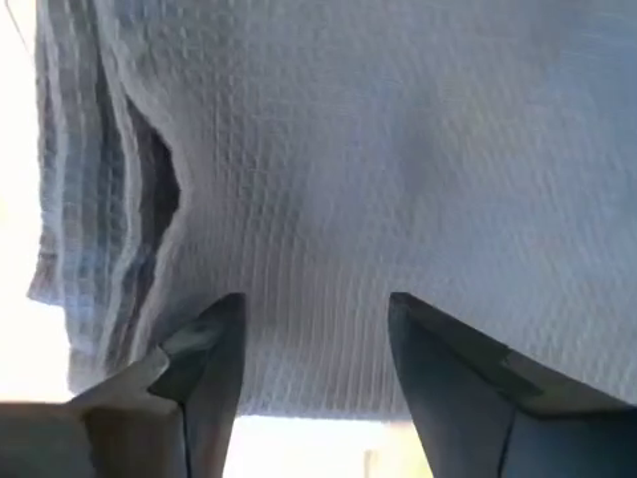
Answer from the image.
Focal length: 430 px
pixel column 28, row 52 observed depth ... 11 cm.
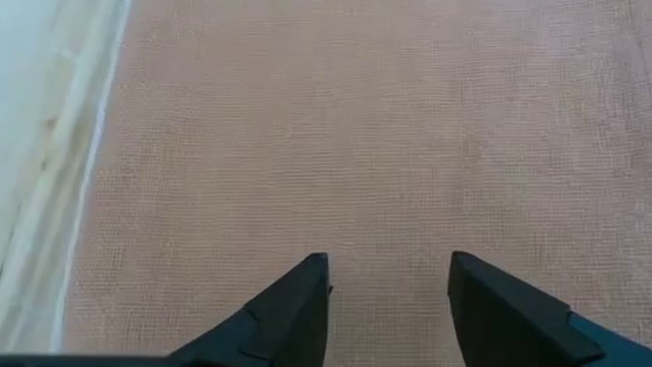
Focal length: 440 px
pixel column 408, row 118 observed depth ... 14 cm.
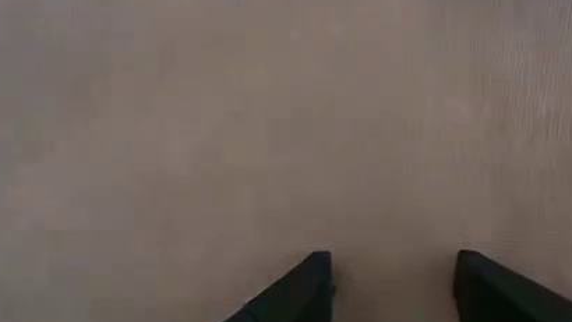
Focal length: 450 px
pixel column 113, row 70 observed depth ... 13 cm.
